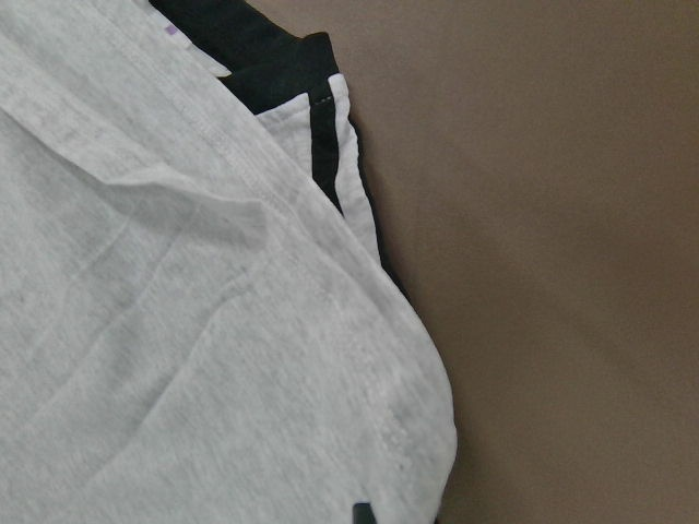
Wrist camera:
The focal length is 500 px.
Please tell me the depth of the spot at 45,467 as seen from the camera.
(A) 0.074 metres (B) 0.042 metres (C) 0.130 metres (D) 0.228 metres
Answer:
D
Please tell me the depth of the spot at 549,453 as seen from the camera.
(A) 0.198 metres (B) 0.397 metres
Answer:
A
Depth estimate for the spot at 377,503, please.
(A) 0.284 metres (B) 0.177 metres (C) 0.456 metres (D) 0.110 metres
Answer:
B
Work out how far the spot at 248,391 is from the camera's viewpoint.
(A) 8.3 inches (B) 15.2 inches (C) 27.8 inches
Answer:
A
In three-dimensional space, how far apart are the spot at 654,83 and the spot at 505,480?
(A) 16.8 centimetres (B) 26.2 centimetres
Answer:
A
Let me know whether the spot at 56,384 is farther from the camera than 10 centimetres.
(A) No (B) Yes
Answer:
B
